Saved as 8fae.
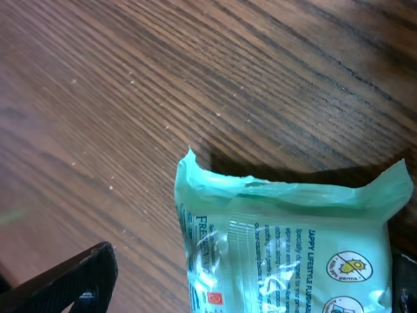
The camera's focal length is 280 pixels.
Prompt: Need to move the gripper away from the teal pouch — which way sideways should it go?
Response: left

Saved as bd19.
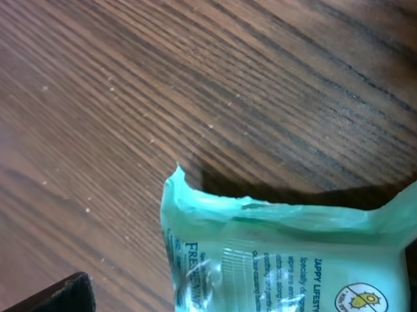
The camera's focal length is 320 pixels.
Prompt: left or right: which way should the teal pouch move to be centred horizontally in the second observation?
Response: left

